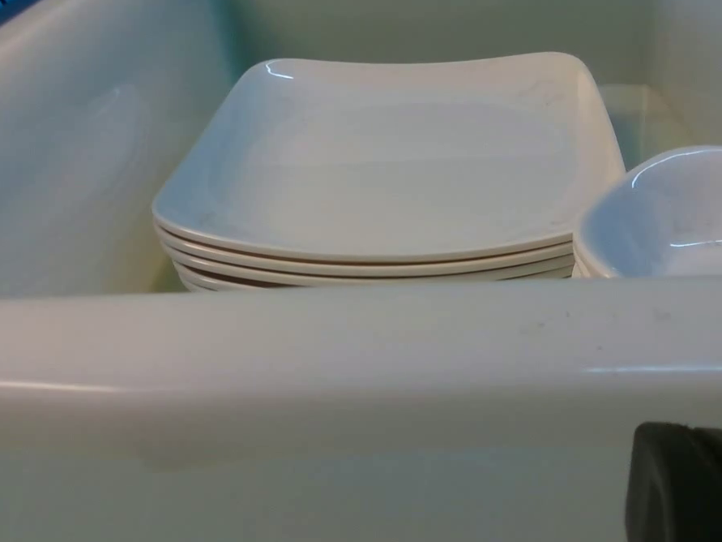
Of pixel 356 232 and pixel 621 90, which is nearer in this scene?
pixel 356 232

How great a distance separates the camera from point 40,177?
315 mm

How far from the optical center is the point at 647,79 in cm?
54.0

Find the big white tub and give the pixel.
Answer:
(378, 345)

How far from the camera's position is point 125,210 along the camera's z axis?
0.378 metres

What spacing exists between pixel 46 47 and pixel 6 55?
0.081 feet

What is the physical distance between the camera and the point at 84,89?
35.4cm

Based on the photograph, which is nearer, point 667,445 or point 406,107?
point 667,445

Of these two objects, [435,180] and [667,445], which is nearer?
[667,445]

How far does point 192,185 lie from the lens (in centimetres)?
38.9

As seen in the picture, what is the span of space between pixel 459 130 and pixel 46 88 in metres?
0.221

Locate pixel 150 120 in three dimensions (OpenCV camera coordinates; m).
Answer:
(-0.116, -0.083, 0.416)

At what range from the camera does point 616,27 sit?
539 mm

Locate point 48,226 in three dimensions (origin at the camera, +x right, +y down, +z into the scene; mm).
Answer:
(-130, -18, 317)

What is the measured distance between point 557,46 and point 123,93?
1.068 ft

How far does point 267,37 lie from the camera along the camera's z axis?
56.5cm

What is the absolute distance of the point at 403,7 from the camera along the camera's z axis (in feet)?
1.786

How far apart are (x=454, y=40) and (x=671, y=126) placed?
0.569ft
